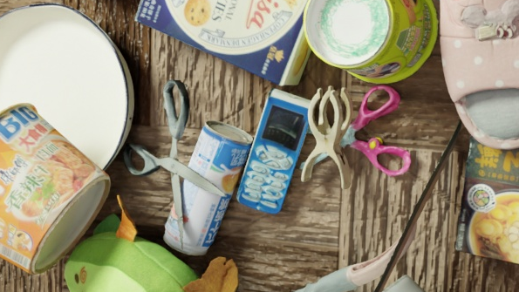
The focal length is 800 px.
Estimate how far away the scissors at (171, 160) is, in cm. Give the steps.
Edge pixels: (170, 80), (189, 252)
Actual size parallel to the image plane ≈ 17.8 cm
Size in the image = √((189 − 170)² + (252 − 80)²) = 173 px
Distance from the camera = focal length × actual size ÷ size in the image = 800 × 17.8 ÷ 173 = 82.3 cm
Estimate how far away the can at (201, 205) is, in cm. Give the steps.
Edge pixels: (231, 126), (182, 253)
Actual size parallel to the image plane ≈ 14.2 cm
Size in the image = √((231 − 182)² + (253 − 126)²) = 136 px
Distance from the camera = focal length × actual size ÷ size in the image = 800 × 14.2 ÷ 136 = 83.5 cm
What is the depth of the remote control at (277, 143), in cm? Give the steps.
Edge pixels: (294, 94), (256, 210)
Actual size parallel to the image plane ≈ 12.4 cm
Size in the image = √((294 − 256)² + (210 − 94)²) = 122 px
Distance from the camera = focal length × actual size ÷ size in the image = 800 × 12.4 ÷ 122 = 81.3 cm
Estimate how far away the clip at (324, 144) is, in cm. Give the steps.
Edge pixels: (318, 89), (307, 181)
Actual size parallel to the image plane ≈ 9.2 cm
Size in the image = √((318 − 307)² + (181 − 89)²) = 93 px
Distance from the camera = focal length × actual size ÷ size in the image = 800 × 9.2 ÷ 93 = 79.1 cm
